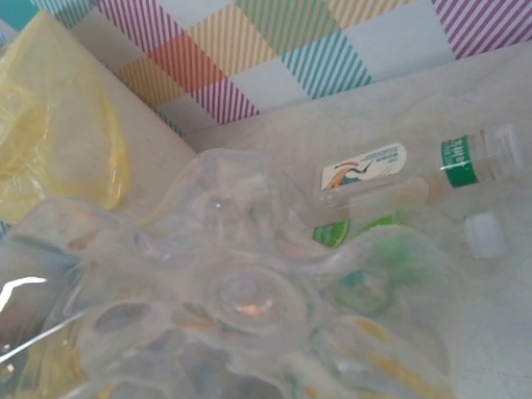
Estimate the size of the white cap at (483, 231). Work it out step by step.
Actual span ≈ 3.2 cm
Edges: (479, 214), (489, 257)
Apparent span = √((489 − 479)² + (257 − 214)²) = 44 px
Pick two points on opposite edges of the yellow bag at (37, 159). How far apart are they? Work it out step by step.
Actual span ≈ 21.6 cm
Edges: (4, 220), (95, 59)
Apparent span = √((95 − 4)² + (220 − 59)²) = 185 px
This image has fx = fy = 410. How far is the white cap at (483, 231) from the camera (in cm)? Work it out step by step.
Distance = focal length × actual span ÷ apparent span = 410 × 3.2 ÷ 44 = 29.8 cm
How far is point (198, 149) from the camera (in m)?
0.692
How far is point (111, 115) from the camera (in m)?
0.475
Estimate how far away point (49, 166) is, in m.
0.436
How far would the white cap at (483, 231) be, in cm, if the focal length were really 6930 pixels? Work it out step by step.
Distance = focal length × actual span ÷ apparent span = 6930 × 3.2 ÷ 44 = 504.0 cm
